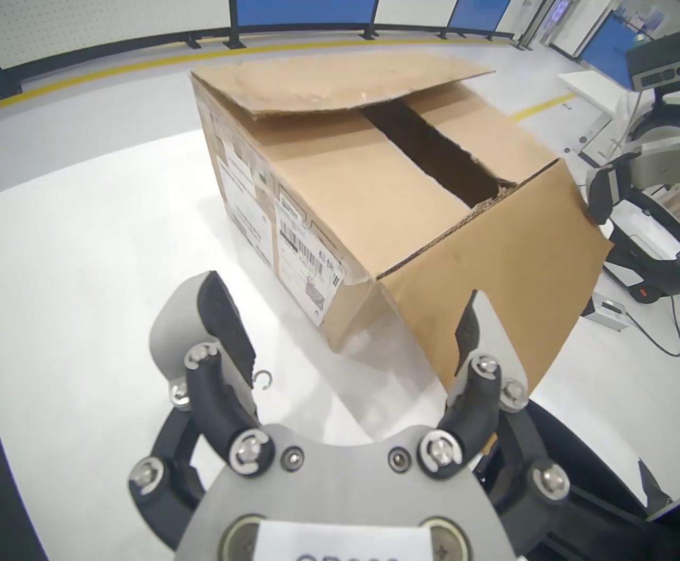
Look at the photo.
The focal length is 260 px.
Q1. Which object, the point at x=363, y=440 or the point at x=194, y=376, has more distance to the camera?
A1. The point at x=363, y=440 sits farther back.

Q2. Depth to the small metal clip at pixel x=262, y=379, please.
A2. That's 251 millimeters.

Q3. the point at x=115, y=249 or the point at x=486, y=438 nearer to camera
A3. Looks like the point at x=486, y=438.

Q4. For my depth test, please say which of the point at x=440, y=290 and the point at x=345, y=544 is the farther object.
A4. The farther one is the point at x=440, y=290.

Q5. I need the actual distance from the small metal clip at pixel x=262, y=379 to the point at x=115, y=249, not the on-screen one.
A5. It's about 229 millimeters.

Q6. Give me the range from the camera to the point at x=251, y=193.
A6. The depth is 224 millimeters.

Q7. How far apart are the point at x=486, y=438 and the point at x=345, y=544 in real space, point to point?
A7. Around 44 millimeters.

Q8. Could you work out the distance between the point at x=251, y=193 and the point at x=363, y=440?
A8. Best guess: 256 millimeters.

